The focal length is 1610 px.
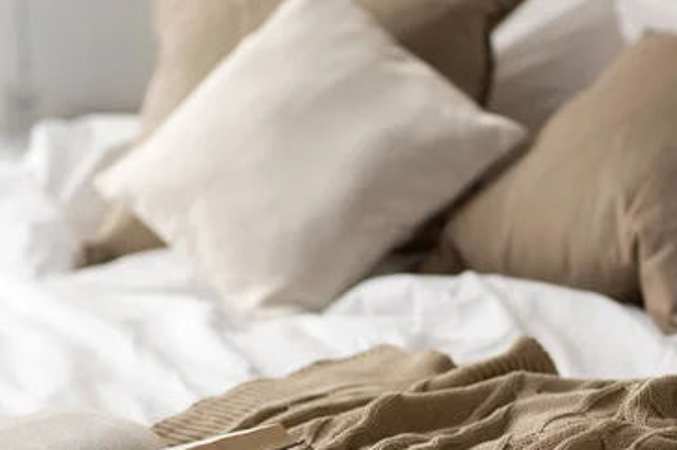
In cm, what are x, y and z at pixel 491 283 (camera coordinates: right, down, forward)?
(20, 7, 204)

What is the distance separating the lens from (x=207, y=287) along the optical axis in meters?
2.25

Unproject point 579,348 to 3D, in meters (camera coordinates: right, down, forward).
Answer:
(0.27, 0.14, 1.83)

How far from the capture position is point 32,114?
347cm

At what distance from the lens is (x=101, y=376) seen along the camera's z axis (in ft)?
5.81

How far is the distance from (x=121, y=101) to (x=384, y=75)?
4.37 feet

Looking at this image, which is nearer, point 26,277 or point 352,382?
point 352,382

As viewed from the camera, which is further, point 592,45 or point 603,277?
point 592,45

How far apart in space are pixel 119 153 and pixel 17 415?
3.58ft

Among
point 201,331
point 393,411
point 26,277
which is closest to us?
point 393,411

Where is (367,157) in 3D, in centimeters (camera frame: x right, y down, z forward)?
(4, -9, 223)

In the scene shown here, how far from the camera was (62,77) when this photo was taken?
11.7 ft

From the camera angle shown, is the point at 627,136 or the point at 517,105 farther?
the point at 517,105

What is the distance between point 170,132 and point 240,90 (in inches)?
5.0

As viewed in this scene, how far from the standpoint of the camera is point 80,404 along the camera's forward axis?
1664mm

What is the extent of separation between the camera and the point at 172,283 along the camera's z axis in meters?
2.25

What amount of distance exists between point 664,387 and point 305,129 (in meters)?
1.00

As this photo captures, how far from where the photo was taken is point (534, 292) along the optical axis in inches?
78.4

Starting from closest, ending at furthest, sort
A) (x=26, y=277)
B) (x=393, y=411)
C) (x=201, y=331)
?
(x=393, y=411) < (x=201, y=331) < (x=26, y=277)

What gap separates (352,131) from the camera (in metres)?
2.26

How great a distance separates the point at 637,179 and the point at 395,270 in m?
0.43

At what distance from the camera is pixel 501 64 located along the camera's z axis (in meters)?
2.53

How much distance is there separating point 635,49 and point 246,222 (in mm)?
593
